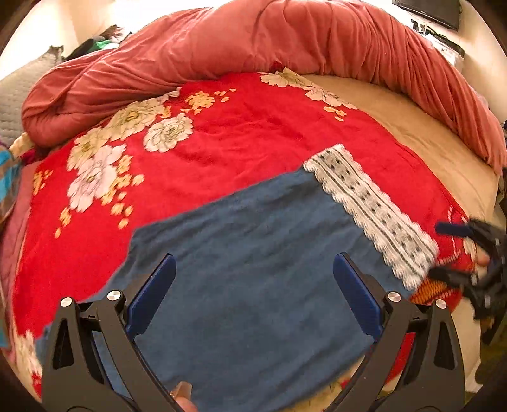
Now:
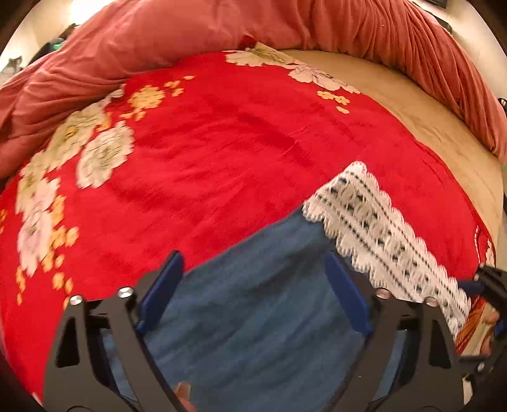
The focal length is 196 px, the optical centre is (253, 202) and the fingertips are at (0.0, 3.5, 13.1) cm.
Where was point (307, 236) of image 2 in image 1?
[305, 178]
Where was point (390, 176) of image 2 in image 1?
[367, 159]
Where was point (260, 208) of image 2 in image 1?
[279, 167]
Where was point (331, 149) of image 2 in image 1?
[326, 141]
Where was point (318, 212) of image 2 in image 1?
[311, 166]
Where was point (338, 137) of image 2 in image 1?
[332, 134]
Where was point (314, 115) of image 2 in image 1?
[318, 121]
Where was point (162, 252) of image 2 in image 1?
[214, 187]
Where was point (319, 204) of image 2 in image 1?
[312, 163]
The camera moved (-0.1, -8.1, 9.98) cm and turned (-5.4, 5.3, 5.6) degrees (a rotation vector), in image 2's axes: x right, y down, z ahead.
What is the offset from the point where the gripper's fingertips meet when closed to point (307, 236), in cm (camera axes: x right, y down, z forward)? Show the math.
Same point in image 1: (305, 178)
Lens distortion: small
With the camera's turn undone = (305, 178) rotated by (5.4, -5.3, -5.6) degrees = (283, 156)
Disparity in y = 156 − 236 = -80 px
Pixels from centre = 156 − 202 = -46 px
Depth = (focal length × move down − pixels from centre × move ahead) ÷ disparity = (196 × (-8.1) − (-46) × 9.98) ÷ (-80) = (-1587.6 − (-459.08)) ÷ (-80) = -1128.52 ÷ (-80) = 14.1 cm
Right of the camera = (x − centre x) × depth ÷ focal length = (307 − 253) × 14.1 ÷ 196 = 3.9 cm
Down from the camera = (y − centre y) × depth ÷ focal length = (236 − 202) × 14.1 ÷ 196 = 2.4 cm
From the fingertips = (right, down, depth) − fingertips = (3.9, 2.4, 14.1) − (0.0, 3.5, 13.1) = (3.9, -1.1, 1.0) cm
Would closing now pinch that exact spot? maybe
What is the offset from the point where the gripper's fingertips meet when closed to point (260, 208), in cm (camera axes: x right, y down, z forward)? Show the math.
Same point in image 1: (279, 167)
Lens distortion: small
With the camera's turn undone = (279, 167) rotated by (5.4, -5.3, -5.6) degrees = (257, 146)
Disparity in y = 146 − 208 = -62 px
Pixels from centre = 146 − 202 = -56 px
Depth = (focal length × move down − pixels from centre × move ahead) ÷ disparity = (196 × (-8.1) − (-56) × 9.98) ÷ (-62) = (-1587.6 − (-558.88)) ÷ (-62) = -1028.72 ÷ (-62) = 16.6 cm
Right of the camera = (x − centre x) × depth ÷ focal length = (260 − 253) × 16.6 ÷ 196 = 0.6 cm
Down from the camera = (y − centre y) × depth ÷ focal length = (208 − 202) × 16.6 ÷ 196 = 0.5 cm
From the fingertips = (right, down, depth) − fingertips = (0.6, 0.5, 16.6) − (0.0, 3.5, 13.1) = (0.6, -3.0, 3.5) cm
Would closing now pinch that exact spot? no
